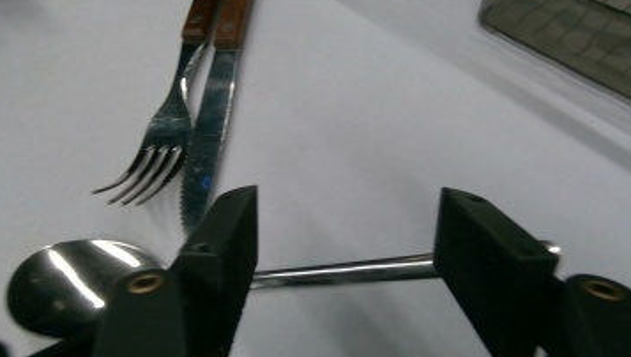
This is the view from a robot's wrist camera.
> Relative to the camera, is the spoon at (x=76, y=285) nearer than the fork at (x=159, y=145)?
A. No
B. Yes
B
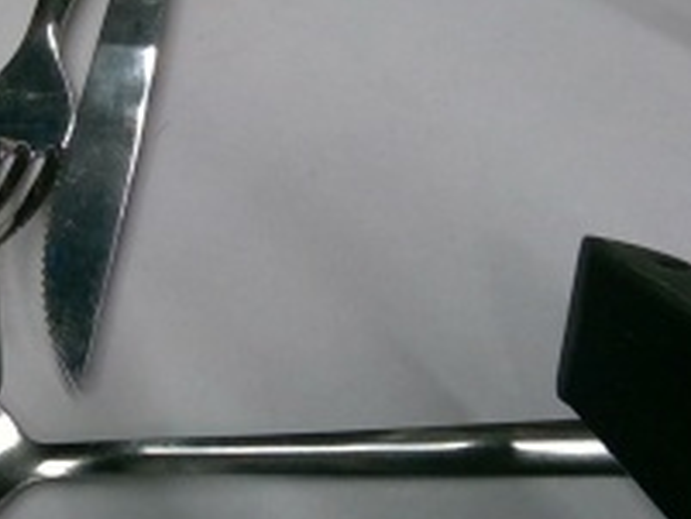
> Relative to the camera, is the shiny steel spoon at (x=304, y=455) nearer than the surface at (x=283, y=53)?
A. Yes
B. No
A
